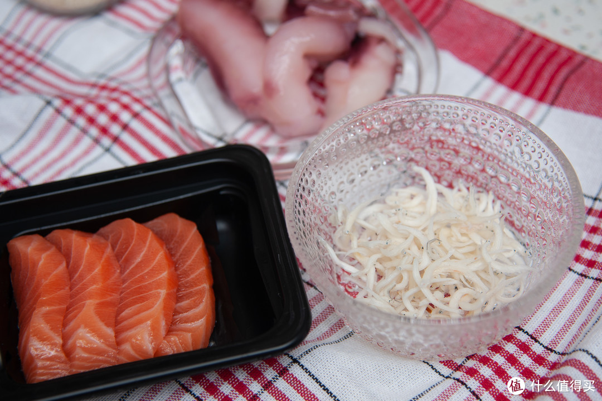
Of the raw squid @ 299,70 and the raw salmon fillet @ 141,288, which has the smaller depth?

the raw salmon fillet

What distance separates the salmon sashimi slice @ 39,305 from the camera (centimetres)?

about 28.2 cm

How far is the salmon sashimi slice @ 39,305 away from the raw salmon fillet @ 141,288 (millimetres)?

about 43 mm

